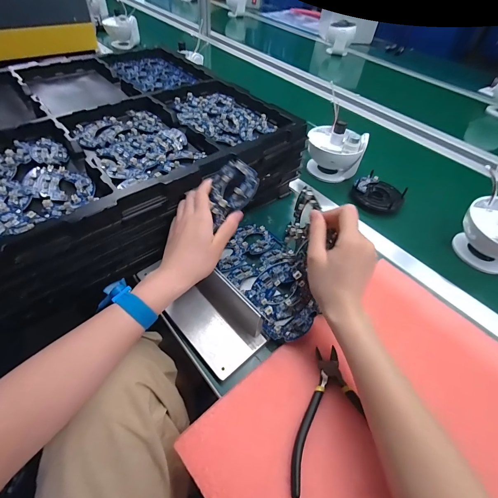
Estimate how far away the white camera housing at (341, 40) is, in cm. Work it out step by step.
Edges: (341, 19), (341, 56)
Real size ≈ 16.1 cm
Size in pixels = 56 − 19 = 37 px
Focal length ≈ 290 px
Distance from the camera = focal length × real size / size in pixels = 290 × 16.1 / 37 = 126.2 cm
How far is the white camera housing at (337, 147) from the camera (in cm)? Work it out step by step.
Edges: (307, 144), (368, 144)
Real size ≈ 13.3 cm
Size in pixels = 368 − 307 = 61 px
Distance from the camera = focal length × real size / size in pixels = 290 × 13.3 / 61 = 63.2 cm
